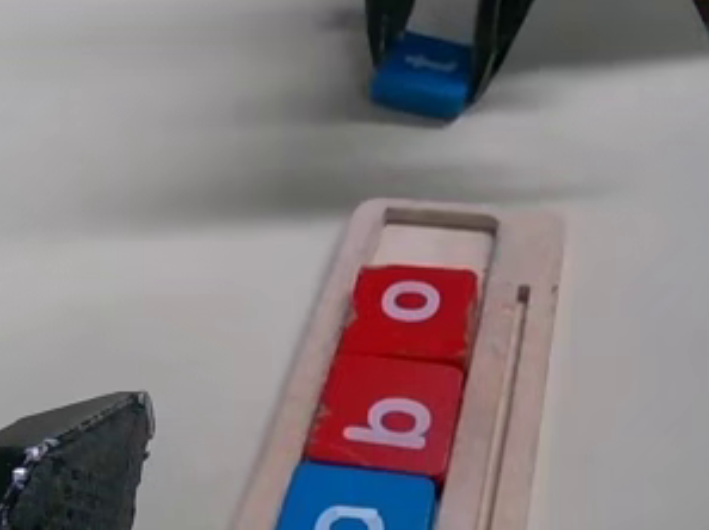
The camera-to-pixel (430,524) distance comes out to 7.7 inches.
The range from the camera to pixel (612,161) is 11.7 inches.
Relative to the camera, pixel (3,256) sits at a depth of 10.9 inches.
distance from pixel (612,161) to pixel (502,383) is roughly 4.0 inches
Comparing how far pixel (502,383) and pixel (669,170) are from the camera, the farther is pixel (669,170).
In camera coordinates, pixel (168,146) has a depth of 12.3 inches.
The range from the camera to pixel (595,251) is 10.5 inches.
